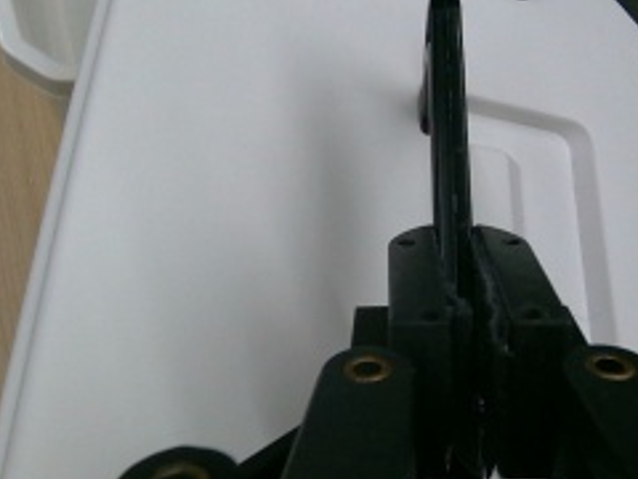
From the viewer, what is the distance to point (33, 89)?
0.338m

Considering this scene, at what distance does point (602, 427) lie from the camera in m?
0.057

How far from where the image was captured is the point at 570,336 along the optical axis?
0.238ft

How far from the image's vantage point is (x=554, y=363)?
73 mm

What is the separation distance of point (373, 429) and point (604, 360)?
0.031 meters

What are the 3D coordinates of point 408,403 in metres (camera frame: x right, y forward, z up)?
(0.010, 0.064, -0.018)

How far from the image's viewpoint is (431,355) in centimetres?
7.7

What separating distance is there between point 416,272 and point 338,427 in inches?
1.39

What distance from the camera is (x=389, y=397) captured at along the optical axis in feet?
0.212

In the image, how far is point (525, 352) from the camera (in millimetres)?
73

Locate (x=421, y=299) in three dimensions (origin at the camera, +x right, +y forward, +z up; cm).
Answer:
(1.5, 8.3, -0.9)

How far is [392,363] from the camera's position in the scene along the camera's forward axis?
2.80 inches

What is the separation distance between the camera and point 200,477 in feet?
0.195

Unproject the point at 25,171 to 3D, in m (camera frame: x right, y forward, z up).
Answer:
(-0.150, 0.324, 0.035)
